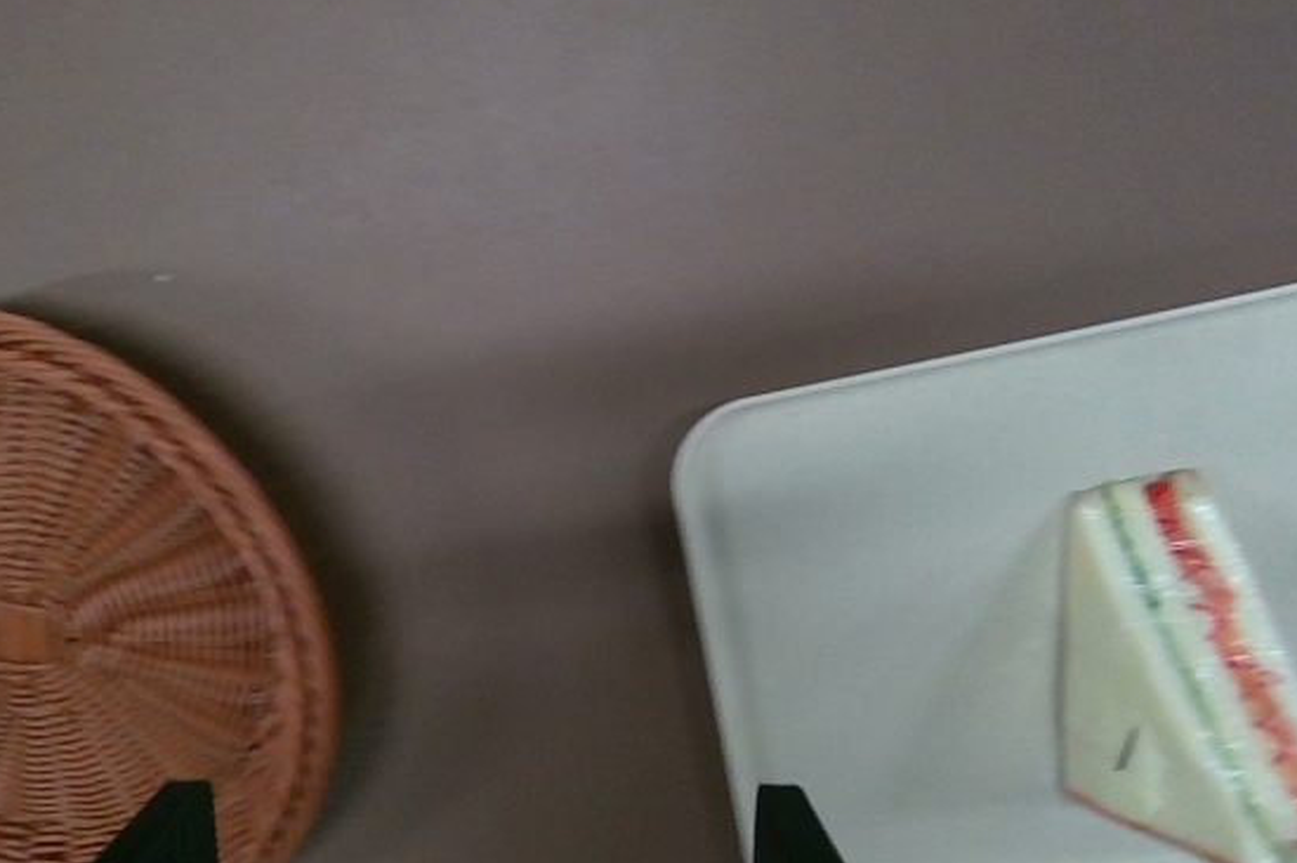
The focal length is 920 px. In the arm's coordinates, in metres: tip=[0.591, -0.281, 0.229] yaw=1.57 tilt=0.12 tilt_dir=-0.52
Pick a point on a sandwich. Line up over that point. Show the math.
Sandwich: at (1180, 668)
Where the gripper would land: (560, 483)
Offset right in the image ≈ 0.230 m
Offset up in the image ≈ -0.054 m
Image right, in the arm's axes = (cos(yaw), sin(yaw)) = (cos(1.57), sin(1.57)) = (0.001, 1.000)
Image up, in the arm's axes = (-sin(yaw), cos(yaw)) = (-1.000, 0.001)
Move = offset right × image right + offset up × image up = 0.230 × (0.001, 1.000) + (-0.054) × (-1.000, 0.001) = (0.054, 0.230) m
Goal = tip + move = (0.591, -0.281) + (0.054, 0.230) = (0.645, -0.051) m
Length of the move = √(0.054² + 0.230²) = 0.236 m
Lined up before the move (within 0.02 m)? 0.236 ≥ 0.02, so no
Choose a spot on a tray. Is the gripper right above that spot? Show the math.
Tray: at (861, 562)
Where the gripper would land: (560, 483)
Offset right in the image ≈ 0.127 m
Offset up in the image ≈ -0.033 m
Image right, in the arm's axes = (cos(yaw), sin(yaw)) = (cos(1.57), sin(1.57)) = (0.001, 1.000)
Image up, in the arm's axes = (-sin(yaw), cos(yaw)) = (-1.000, 0.001)
Move = offset right × image right + offset up × image up = 0.127 × (0.001, 1.000) + (-0.033) × (-1.000, 0.001) = (0.033, 0.127) m
Goal = tip + move = (0.591, -0.281) + (0.033, 0.127) = (0.624, -0.154) m
Length of the move = √(0.033² + 0.127²) = 0.131 m
Lined up (within 0.02 m)? 0.131 ≥ 0.02, so no
